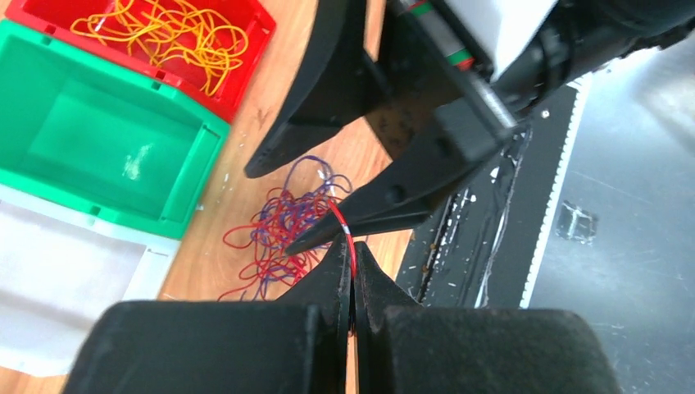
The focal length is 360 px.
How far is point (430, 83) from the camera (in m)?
0.129
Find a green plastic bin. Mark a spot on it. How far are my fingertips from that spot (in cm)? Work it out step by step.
Where the fingertips would meet: pixel (352, 244), depth ≈ 14.9 cm
Green plastic bin: pixel (111, 143), depth ≈ 35.3 cm
Ahead = object depth − fingertip depth = 35.3 − 14.9 = 20.4 cm
Right of the fingertips ≈ -24.3 cm
Down from the fingertips ≈ -7.6 cm
Total distance = √(ahead² + right² + down²) = √(20.4² + (-24.3)² + (-7.6)²) = 32.6 cm
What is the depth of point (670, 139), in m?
0.489
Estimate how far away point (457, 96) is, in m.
0.118
